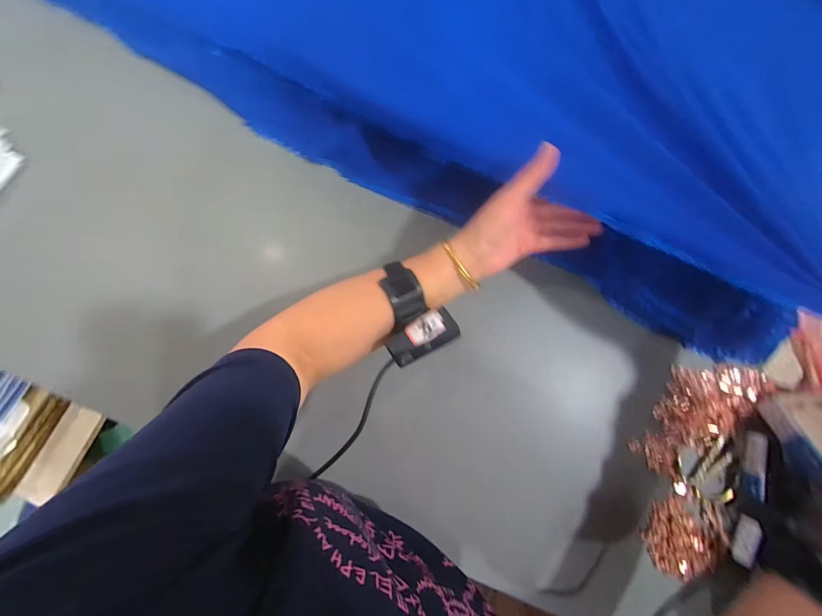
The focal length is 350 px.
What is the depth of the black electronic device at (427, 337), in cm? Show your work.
Endpoints: (390, 355), (453, 319)
Real size ≈ 7.1 cm
Size in pixels = √((453 - 390)² + (355 - 319)²) = 73 px
Depth = focal length · real size / size in pixels = 350 · 7.1 / 73 = 34.0 cm
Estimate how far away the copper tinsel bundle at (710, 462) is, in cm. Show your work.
Endpoints: (722, 364), (661, 572)
Real size ≈ 28.2 cm
Size in pixels = √((722 - 661)² + (572 - 364)²) = 217 px
Depth = focal length · real size / size in pixels = 350 · 28.2 / 217 = 45.5 cm
